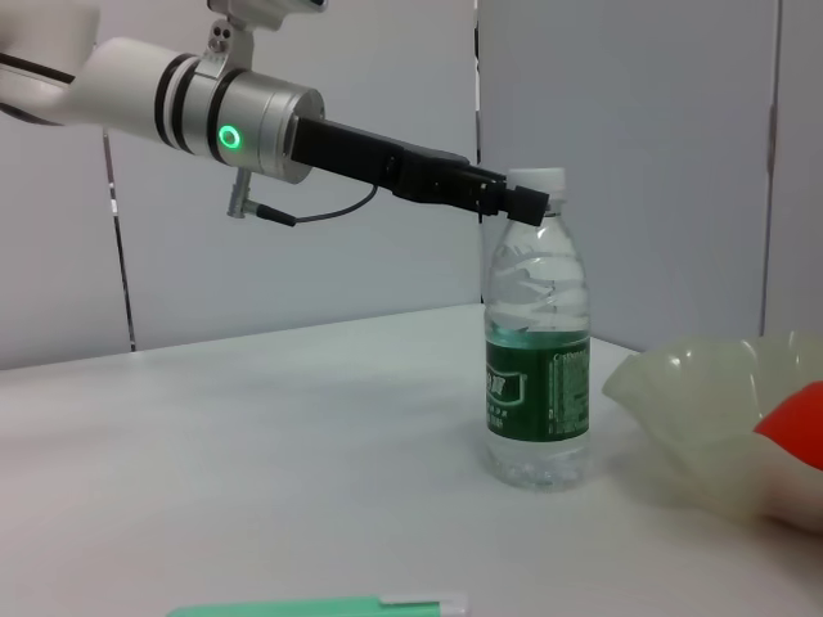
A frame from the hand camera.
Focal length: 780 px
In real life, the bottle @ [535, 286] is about 17.8 centimetres long.
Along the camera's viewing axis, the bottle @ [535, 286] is 41.6 centimetres out.
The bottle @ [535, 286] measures 5.5 centimetres across.
